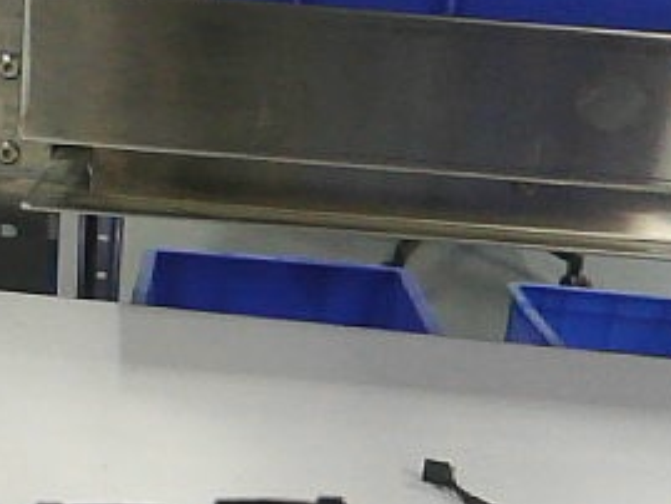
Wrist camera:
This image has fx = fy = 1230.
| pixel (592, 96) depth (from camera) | 559 millimetres |
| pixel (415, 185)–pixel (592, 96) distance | 87 millimetres |
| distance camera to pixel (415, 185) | 583 millimetres |
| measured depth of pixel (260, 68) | 540 millimetres |
